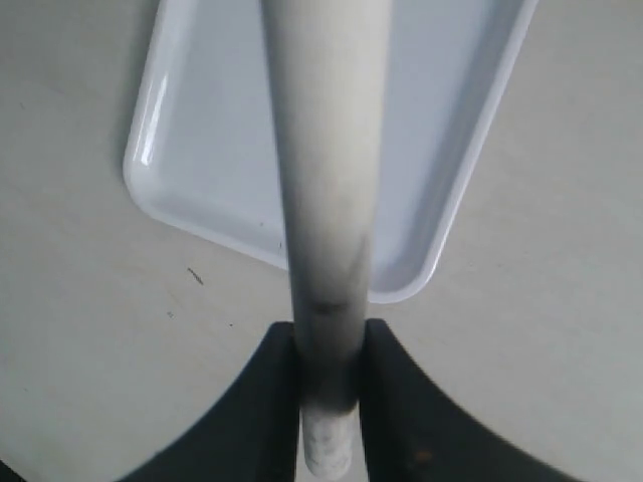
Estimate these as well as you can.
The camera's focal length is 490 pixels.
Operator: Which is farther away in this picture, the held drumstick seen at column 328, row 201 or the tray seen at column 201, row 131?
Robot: The tray
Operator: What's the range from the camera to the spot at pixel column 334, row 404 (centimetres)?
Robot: 11.0 cm
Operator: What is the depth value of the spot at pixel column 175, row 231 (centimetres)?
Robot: 31.4 cm
